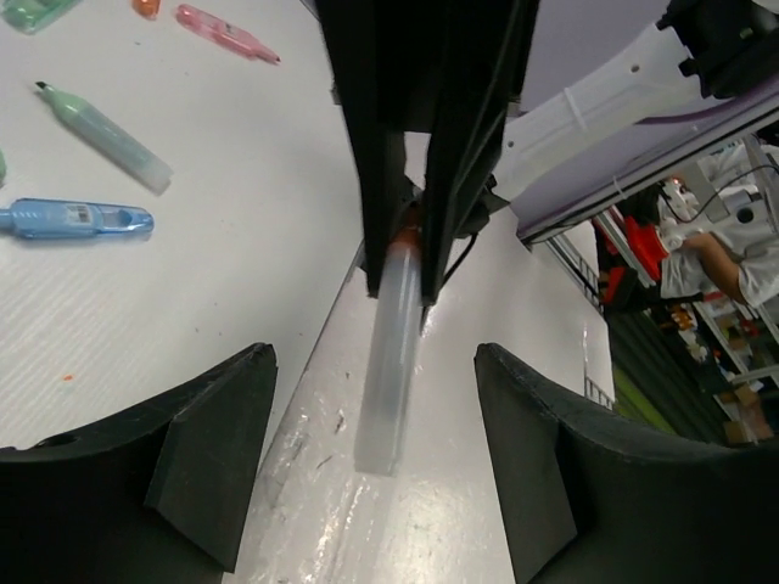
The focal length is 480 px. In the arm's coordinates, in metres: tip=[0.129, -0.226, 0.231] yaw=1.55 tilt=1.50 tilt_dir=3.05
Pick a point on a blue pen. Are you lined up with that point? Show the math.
Blue pen: at (31, 218)
Spot straight below the gripper: (369, 353)
Gap right in the image ≈ -0.103 m
Gap up in the image ≈ 0.134 m
Image right, in the arm's axes = (cos(yaw), sin(yaw)) = (cos(1.55), sin(1.55)) = (0.021, 1.000)
Image up, in the arm's axes = (-sin(yaw), cos(yaw)) = (-1.000, 0.021)
Move = gap right × image right + gap up × image up = -0.103 × (0.021, 1.000) + 0.134 × (-1.000, 0.021) = (-0.136, -0.100) m
New position = tip + move = (0.129, -0.226) + (-0.136, -0.100) = (-0.007, -0.326) m
Distance to move = √((-0.136)² + (-0.100)²) = 0.169 m
Lined up (within 0.02 m)? 0.169 ≥ 0.02, so no
